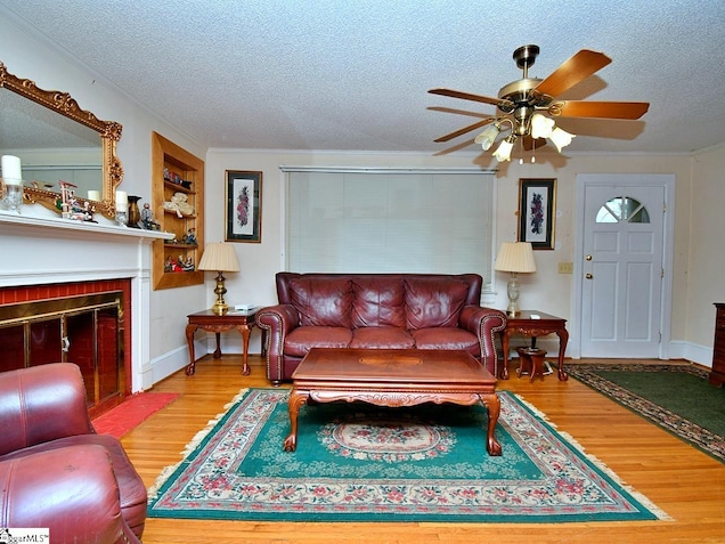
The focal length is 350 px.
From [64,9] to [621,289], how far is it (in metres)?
5.19

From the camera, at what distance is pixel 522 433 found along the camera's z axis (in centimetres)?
222

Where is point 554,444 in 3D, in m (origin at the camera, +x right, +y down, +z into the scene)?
(1.15, 1.03, 2.11)

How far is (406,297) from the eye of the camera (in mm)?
3643

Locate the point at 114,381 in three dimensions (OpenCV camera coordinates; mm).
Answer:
(-1830, 807, 2591)

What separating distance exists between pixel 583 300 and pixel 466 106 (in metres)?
2.63

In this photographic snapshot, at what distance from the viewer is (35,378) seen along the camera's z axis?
1.24 metres

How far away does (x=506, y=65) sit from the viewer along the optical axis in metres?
2.22

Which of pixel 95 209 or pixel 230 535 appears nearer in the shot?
pixel 230 535

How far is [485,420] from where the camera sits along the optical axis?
2.42m

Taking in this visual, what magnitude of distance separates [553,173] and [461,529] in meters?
3.81

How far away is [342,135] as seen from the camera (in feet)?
11.4

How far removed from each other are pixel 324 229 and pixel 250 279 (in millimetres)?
1040

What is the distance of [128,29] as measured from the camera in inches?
75.2

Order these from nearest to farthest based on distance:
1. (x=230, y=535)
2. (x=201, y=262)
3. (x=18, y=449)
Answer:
(x=18, y=449) < (x=230, y=535) < (x=201, y=262)

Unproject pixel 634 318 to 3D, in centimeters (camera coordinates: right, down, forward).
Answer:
(308, 53, 400)

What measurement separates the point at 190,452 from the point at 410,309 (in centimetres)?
226

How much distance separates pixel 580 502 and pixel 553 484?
0.14 metres

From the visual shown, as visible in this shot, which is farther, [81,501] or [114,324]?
[114,324]

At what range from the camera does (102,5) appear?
68.3 inches

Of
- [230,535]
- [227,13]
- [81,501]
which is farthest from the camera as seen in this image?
[227,13]

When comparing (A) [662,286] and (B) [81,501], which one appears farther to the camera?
(A) [662,286]

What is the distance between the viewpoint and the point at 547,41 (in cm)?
198
